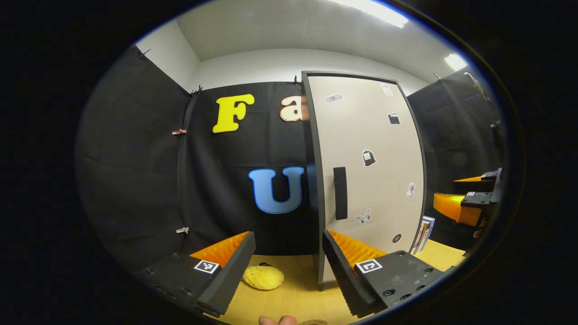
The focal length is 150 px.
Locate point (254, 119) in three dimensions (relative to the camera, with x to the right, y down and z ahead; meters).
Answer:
(-0.212, -0.322, 0.870)

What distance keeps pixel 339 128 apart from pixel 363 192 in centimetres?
20.6

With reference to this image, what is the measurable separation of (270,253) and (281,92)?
1.265 m

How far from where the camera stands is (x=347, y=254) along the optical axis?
0.085 metres

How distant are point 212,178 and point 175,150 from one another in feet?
1.100

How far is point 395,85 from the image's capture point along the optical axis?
0.365 m

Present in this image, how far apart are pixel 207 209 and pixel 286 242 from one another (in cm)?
55.4

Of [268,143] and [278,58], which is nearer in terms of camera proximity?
[268,143]

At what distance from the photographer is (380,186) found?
1.126ft

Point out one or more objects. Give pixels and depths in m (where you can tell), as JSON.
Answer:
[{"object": "wooden tabletop", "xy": [293, 298]}, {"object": "cabinet", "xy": [366, 180], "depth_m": 0.346}]

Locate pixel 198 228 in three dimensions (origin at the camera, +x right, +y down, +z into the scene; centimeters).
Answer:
(-58.5, 47.8, 71.7)

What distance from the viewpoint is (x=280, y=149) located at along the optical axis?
2.804 feet

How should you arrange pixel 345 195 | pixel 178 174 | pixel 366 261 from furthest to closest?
1. pixel 178 174
2. pixel 345 195
3. pixel 366 261

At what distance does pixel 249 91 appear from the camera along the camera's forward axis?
2.943ft

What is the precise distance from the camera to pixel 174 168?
0.703 metres

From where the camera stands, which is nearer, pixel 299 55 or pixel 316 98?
pixel 316 98

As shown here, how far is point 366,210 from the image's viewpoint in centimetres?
34.1

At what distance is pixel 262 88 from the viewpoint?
0.916 meters
